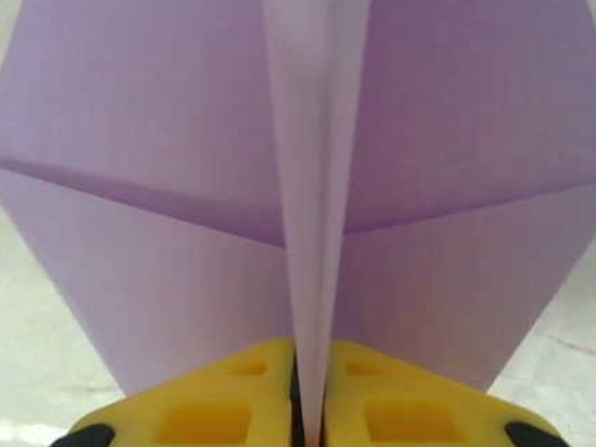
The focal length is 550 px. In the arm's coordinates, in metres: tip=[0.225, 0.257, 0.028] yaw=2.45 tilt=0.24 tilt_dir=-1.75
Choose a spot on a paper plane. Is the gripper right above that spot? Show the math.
Paper plane: at (457, 90)
Where the gripper would land: (316, 314)
Gap right in the image ≈ 0.025 m
Gap up in the image ≈ 0.045 m
Image right, in the arm's axes = (cos(yaw), sin(yaw)) = (cos(2.45), sin(2.45)) = (-0.770, 0.638)
Image up, in the arm's axes = (-sin(yaw), cos(yaw)) = (-0.638, -0.770)
Move = gap right × image right + gap up × image up = 0.025 × (-0.770, 0.638) + 0.045 × (-0.638, -0.770) = (-0.048, -0.019) m
Target = tip + move = (0.225, 0.257) + (-0.048, -0.019) = (0.177, 0.238) m
Distance to move = √((-0.048)² + (-0.019)²) = 0.052 m
Lined up (within 0.02 m)? 0.052 ≥ 0.02, so no
